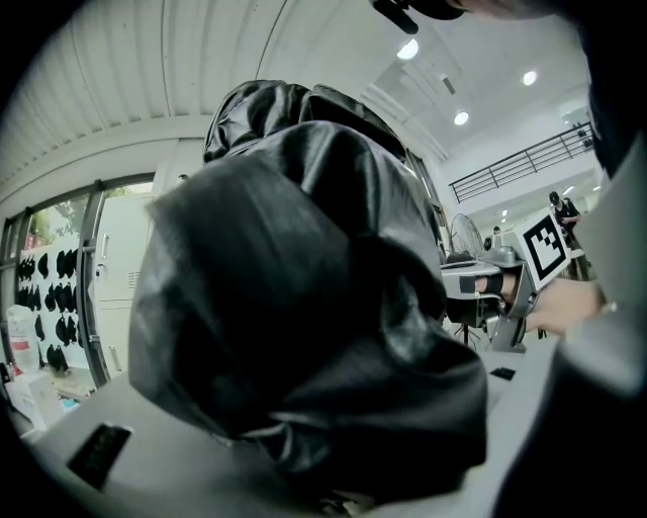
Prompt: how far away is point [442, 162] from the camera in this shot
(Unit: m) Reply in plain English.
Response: The distance from the camera to point [442, 162] comes out to 4.55 m.

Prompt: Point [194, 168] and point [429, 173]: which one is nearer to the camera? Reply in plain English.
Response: Between point [194, 168] and point [429, 173], the lens is nearest to point [194, 168].

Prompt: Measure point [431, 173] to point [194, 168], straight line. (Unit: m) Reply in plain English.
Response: Measured point to point, point [431, 173] and point [194, 168] are 6.29 m apart.

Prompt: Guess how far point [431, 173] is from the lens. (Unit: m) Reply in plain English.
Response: Point [431, 173] lies at roughly 4.26 m from the camera.

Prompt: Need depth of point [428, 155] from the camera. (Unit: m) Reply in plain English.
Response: Seen from the camera, point [428, 155] lies at a depth of 4.17 m.

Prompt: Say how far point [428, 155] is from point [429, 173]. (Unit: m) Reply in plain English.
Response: A string stretched from point [428, 155] to point [429, 173] would measure 0.75 m.

